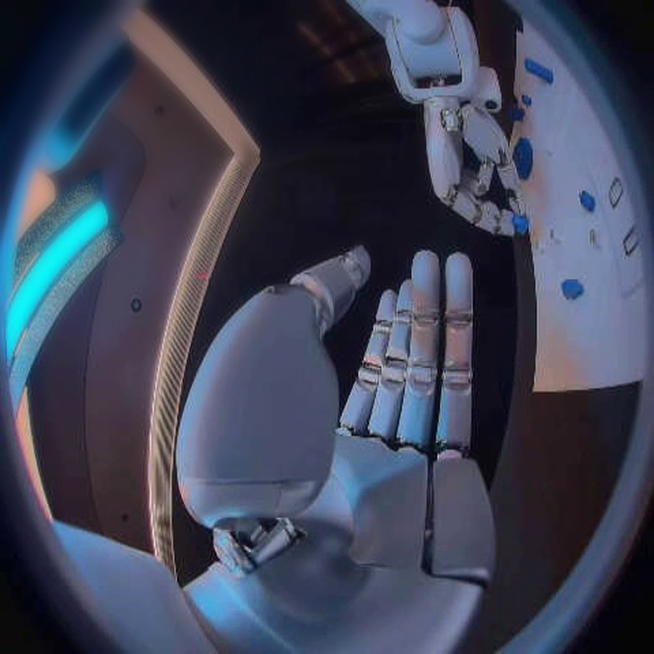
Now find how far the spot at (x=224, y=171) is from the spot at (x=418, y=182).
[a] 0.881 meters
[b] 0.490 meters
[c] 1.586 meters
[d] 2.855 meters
[c] 1.586 meters
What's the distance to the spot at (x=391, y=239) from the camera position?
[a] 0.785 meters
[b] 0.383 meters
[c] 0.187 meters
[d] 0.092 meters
[a] 0.785 meters
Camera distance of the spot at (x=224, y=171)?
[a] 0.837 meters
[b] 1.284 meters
[b] 1.284 meters
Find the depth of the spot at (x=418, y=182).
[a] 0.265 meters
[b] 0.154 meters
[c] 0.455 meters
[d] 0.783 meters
[d] 0.783 meters
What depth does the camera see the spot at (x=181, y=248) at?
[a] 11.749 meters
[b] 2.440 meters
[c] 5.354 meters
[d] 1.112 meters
[d] 1.112 meters
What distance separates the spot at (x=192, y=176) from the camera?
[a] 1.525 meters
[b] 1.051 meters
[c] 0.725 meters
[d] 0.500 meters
[b] 1.051 meters
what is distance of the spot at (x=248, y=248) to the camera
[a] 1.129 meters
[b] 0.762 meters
[a] 1.129 meters
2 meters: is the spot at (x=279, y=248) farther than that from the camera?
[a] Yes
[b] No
[b] No
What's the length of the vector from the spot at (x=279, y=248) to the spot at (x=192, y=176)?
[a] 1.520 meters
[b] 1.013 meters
[b] 1.013 meters
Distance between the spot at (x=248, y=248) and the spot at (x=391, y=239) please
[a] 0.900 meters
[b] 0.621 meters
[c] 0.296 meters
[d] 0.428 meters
[a] 0.900 meters
